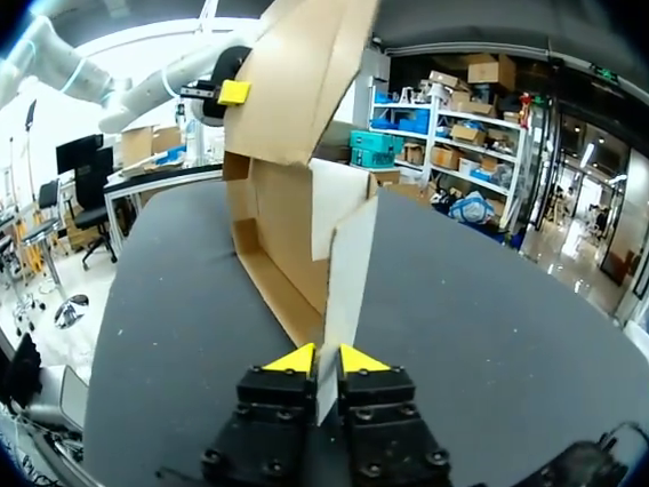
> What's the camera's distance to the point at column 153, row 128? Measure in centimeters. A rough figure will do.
129cm
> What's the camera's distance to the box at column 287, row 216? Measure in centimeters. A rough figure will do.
24cm
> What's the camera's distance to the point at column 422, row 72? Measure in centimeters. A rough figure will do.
283cm
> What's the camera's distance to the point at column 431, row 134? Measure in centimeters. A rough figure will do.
252cm
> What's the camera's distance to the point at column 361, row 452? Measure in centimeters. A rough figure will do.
4cm
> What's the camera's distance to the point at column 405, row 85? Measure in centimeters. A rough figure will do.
311cm
